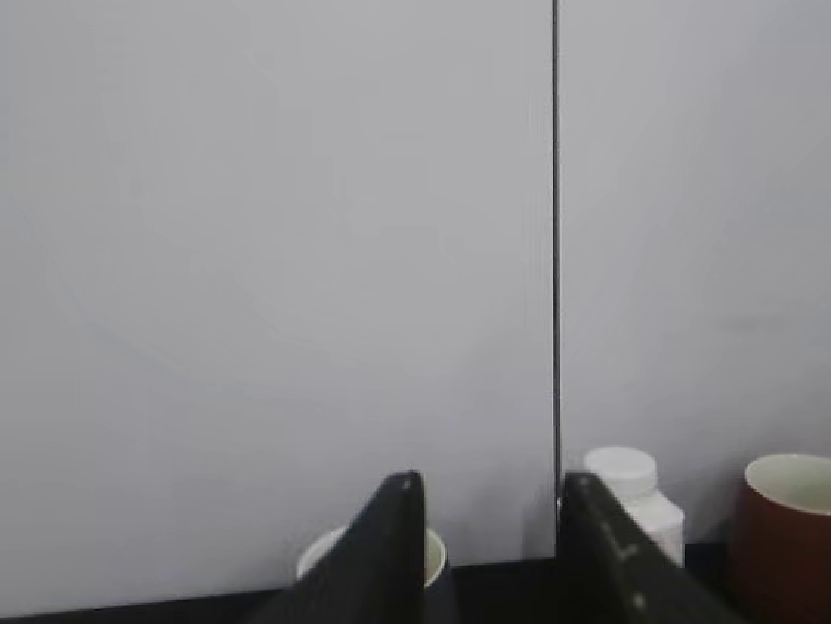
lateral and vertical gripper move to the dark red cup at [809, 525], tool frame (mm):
right: 190; down: 181
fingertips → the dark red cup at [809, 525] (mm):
367
